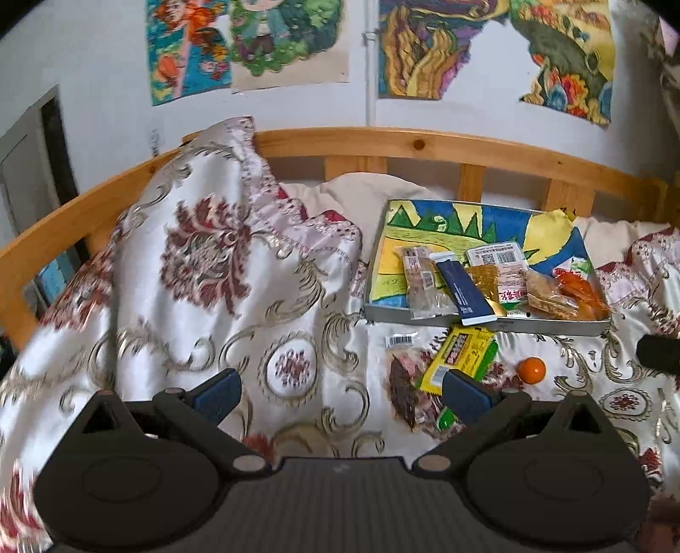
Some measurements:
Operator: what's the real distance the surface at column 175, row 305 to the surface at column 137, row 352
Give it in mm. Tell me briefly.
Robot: Estimated: 87 millimeters.
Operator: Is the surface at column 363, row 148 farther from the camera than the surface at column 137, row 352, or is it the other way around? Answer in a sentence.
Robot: The surface at column 363, row 148 is further.
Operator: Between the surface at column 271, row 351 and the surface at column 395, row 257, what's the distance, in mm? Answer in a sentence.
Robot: My estimate is 271 millimeters.
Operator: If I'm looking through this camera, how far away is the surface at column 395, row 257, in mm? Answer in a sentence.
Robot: The camera is 498 millimeters from the surface at column 395, row 257.
